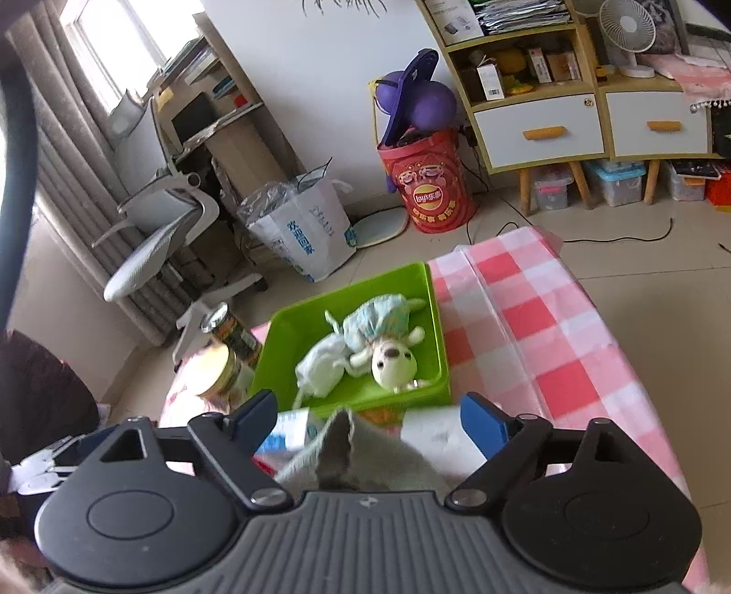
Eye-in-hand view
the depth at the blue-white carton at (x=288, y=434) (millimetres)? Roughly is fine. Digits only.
289
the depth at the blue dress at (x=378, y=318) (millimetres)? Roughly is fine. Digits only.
422
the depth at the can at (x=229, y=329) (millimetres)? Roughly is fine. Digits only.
474
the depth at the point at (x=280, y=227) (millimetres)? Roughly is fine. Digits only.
1188
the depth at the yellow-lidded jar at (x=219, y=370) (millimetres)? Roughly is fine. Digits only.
411
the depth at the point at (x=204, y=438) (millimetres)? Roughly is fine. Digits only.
76
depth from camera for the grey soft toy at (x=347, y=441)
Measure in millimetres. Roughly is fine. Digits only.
273
